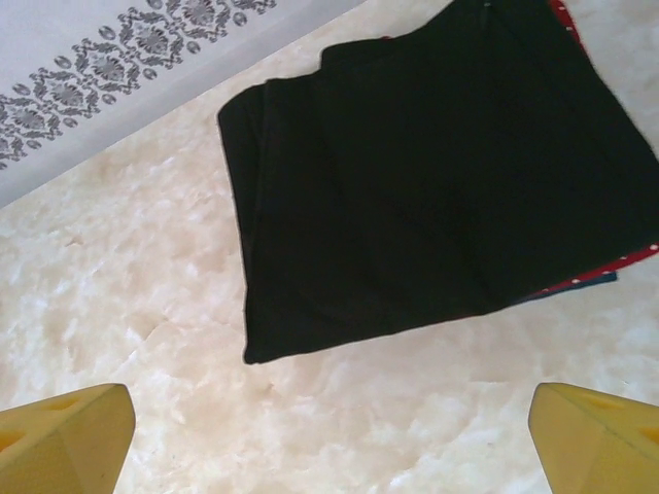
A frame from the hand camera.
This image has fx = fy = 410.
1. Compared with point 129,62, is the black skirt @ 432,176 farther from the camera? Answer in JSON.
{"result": false}
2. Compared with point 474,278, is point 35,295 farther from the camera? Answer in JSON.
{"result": true}
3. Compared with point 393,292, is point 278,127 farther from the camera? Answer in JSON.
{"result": true}
